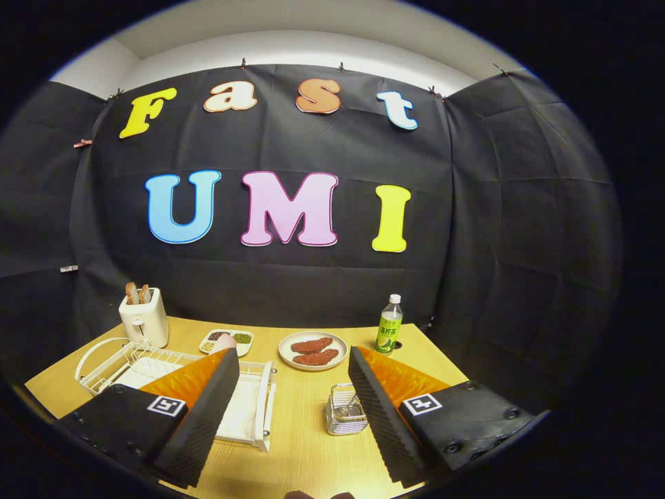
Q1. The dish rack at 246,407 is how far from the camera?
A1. Around 32.9 cm

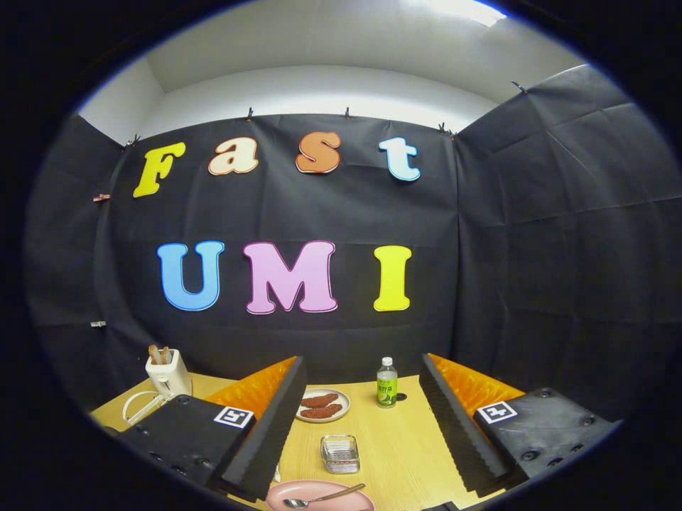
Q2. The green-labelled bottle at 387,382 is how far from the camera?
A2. Around 55.2 cm

